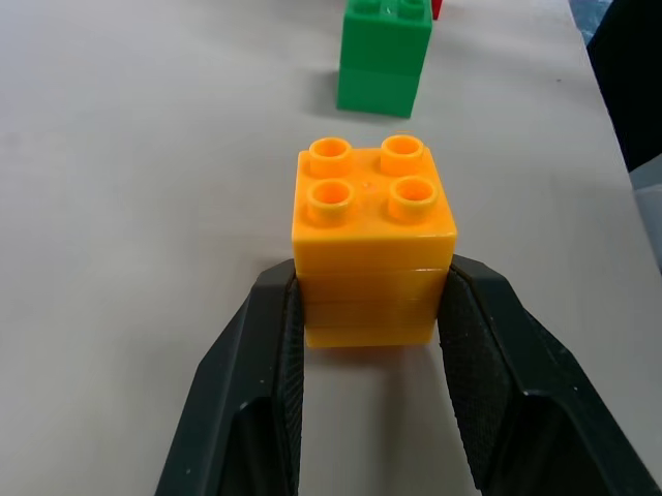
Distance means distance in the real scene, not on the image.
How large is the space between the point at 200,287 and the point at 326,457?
0.176ft

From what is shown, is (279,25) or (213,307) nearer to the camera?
(213,307)

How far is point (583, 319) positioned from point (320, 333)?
7.2 centimetres

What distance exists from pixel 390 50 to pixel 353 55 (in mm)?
13

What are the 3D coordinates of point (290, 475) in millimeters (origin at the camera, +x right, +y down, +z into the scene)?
(-7, 38, 67)

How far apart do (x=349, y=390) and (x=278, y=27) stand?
18.3cm

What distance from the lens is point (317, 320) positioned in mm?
98

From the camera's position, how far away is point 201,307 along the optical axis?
106 millimetres

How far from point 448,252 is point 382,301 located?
0.064 feet

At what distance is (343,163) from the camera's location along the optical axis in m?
0.093

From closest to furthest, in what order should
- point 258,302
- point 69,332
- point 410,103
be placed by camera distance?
point 258,302
point 69,332
point 410,103

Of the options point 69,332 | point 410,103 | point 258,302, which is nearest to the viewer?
point 258,302

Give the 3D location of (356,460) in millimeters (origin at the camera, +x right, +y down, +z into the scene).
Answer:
(5, 45, 86)

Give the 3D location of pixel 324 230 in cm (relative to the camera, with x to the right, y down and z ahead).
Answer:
(-0.1, -0.3, 8.0)

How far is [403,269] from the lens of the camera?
85 mm

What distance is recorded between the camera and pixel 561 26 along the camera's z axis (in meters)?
0.226

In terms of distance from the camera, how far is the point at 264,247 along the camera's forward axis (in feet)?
0.386

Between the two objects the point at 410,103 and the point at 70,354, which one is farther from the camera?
the point at 410,103

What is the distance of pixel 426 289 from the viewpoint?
0.090m

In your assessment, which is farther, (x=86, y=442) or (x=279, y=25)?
(x=279, y=25)

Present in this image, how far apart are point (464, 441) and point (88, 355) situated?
0.089m

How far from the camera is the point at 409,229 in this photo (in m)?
0.080

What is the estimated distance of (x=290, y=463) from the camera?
68 mm
